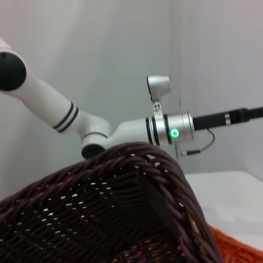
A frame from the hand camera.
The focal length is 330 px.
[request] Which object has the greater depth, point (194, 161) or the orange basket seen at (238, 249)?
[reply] point (194, 161)
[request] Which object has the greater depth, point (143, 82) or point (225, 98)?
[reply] point (143, 82)
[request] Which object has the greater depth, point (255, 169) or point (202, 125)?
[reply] point (255, 169)
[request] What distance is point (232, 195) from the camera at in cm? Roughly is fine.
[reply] 82 cm
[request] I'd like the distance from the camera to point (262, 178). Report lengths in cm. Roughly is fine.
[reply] 92 cm
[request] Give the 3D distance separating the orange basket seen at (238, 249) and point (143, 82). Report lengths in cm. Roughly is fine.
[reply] 99 cm
